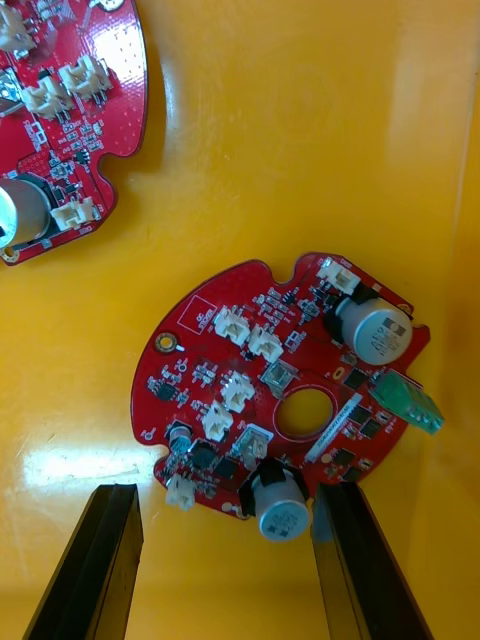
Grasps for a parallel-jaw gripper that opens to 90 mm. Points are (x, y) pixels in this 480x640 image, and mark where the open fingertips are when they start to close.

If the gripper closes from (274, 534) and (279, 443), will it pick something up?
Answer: Yes

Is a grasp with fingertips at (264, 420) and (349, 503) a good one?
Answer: No

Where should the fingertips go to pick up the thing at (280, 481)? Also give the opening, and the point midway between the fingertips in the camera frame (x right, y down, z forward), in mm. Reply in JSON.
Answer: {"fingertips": [[214, 457], [333, 520]], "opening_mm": 51, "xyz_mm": [15, 59, 127]}

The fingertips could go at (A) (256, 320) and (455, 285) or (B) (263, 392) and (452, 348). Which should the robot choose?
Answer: A

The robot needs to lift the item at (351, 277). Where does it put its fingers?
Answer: [[274, 331], [441, 286]]

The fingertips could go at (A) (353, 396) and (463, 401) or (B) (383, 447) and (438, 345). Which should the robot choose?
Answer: B

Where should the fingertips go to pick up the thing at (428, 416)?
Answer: [[381, 439], [429, 352]]

